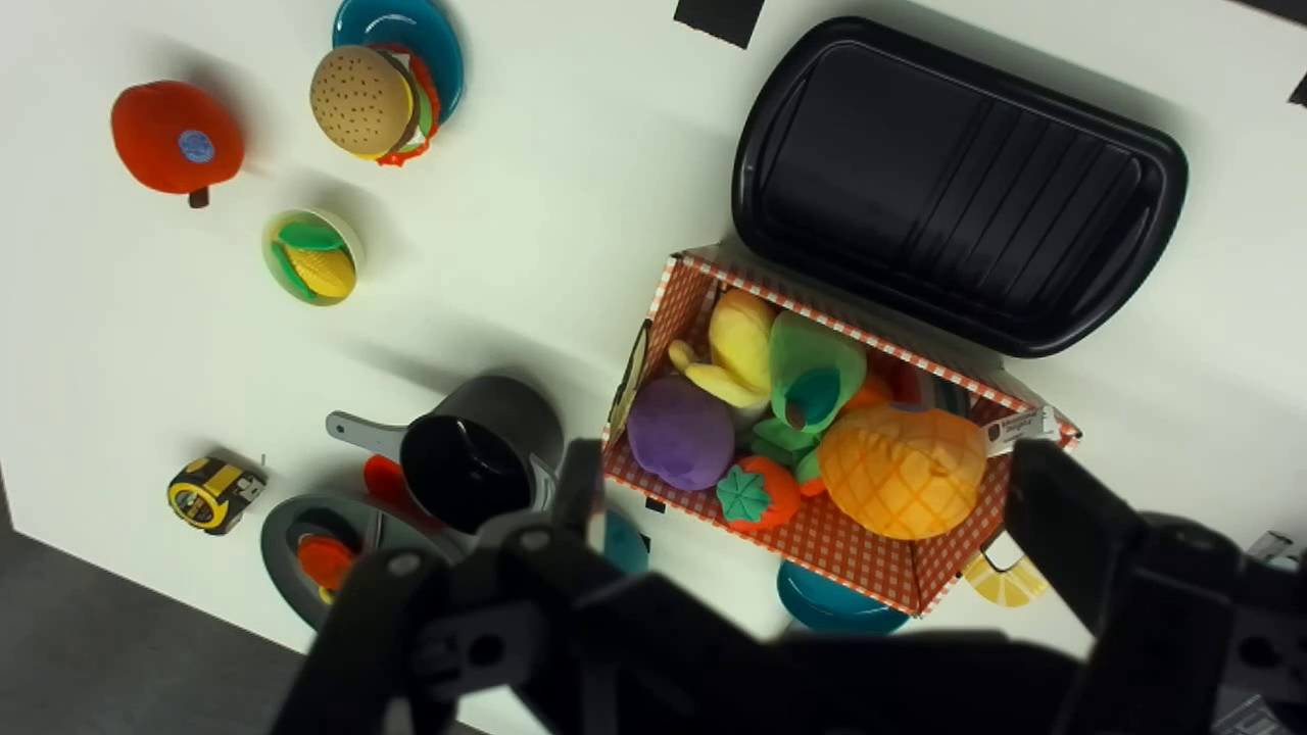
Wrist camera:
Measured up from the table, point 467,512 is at 69 mm.
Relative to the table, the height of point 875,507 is 132 mm.
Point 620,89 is 0 mm above the table.
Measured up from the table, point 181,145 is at 55 mm.
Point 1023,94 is 27 mm above the table.
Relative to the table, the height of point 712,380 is 77 mm.
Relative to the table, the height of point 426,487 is 75 mm.
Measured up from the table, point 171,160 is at 61 mm.
